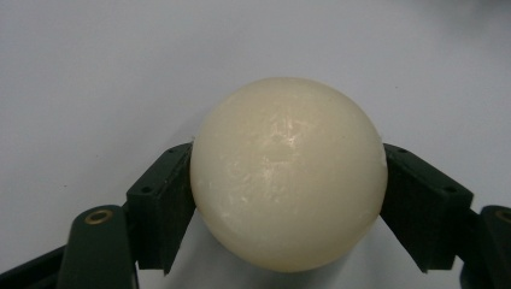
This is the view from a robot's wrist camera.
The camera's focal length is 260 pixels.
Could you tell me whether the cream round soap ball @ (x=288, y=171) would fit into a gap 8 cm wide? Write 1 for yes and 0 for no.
1
